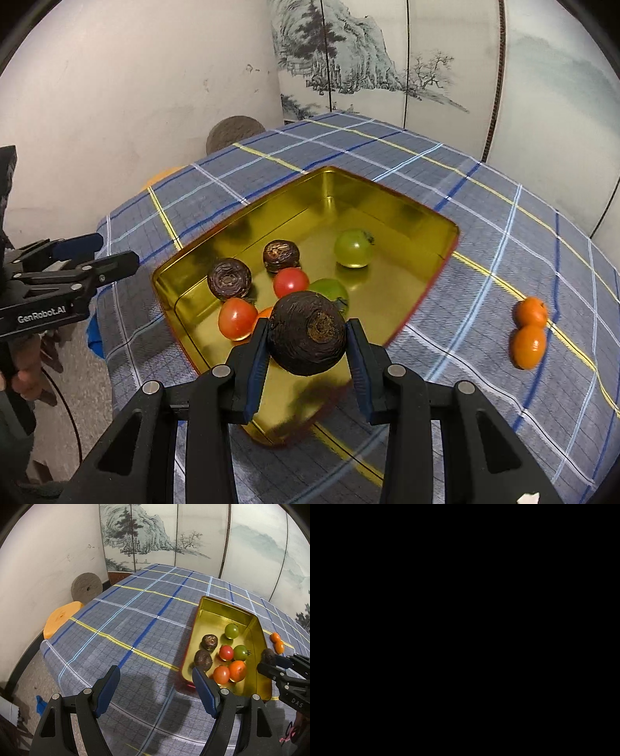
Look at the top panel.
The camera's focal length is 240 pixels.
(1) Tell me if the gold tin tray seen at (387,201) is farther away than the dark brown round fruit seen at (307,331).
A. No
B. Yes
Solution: B
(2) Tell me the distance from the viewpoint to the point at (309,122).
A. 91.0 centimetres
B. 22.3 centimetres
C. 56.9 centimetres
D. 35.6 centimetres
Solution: C
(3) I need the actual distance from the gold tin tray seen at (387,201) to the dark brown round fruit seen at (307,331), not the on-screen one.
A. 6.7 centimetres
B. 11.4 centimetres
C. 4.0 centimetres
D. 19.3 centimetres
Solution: D
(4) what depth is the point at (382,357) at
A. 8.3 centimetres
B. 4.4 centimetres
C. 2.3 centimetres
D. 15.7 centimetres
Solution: A
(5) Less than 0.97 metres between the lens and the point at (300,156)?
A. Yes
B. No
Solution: A
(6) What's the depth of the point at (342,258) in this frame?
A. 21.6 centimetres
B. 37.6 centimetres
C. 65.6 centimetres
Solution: A
